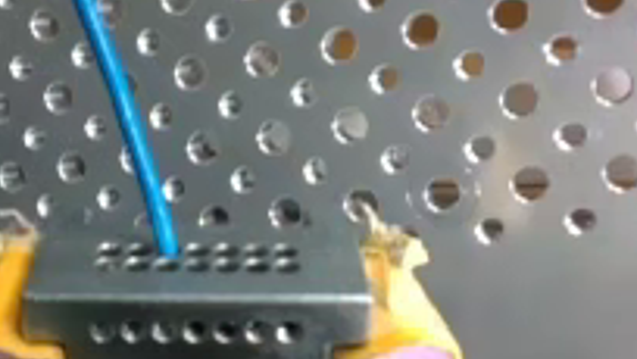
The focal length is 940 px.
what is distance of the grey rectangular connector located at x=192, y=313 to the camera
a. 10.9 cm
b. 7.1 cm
a
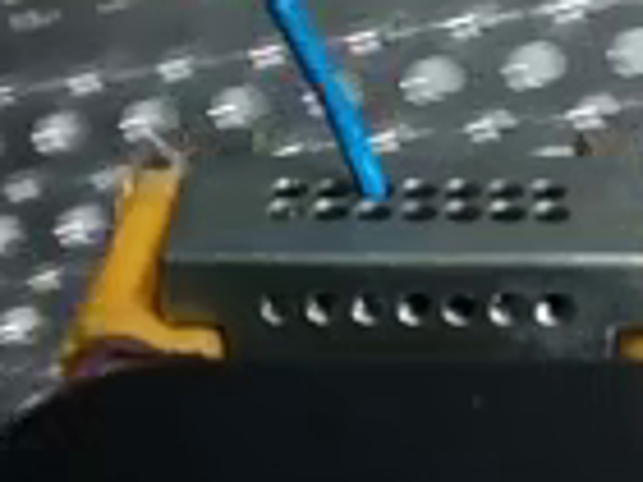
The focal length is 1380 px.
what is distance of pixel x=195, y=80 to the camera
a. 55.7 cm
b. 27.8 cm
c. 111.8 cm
b
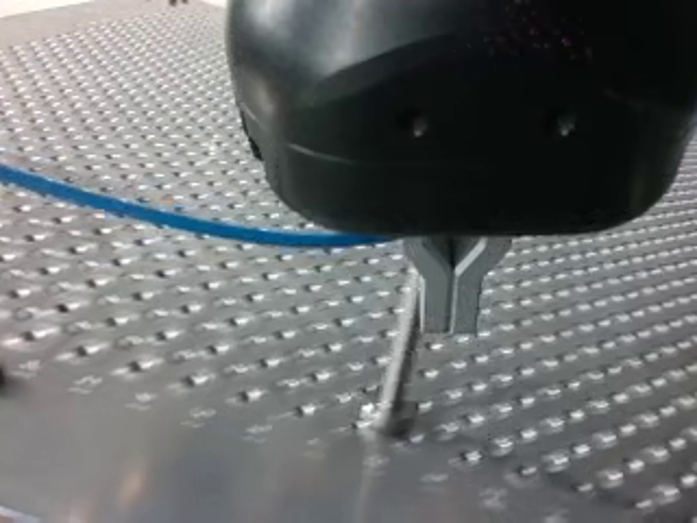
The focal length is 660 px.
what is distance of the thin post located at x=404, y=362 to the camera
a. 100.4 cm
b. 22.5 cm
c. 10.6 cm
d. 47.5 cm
b
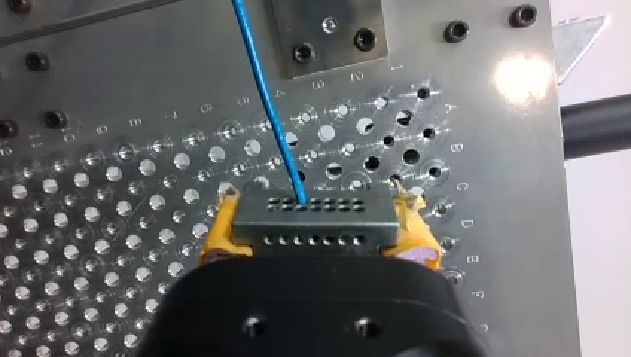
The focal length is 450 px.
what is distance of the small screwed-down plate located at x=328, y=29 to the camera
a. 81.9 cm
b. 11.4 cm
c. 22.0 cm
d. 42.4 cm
c
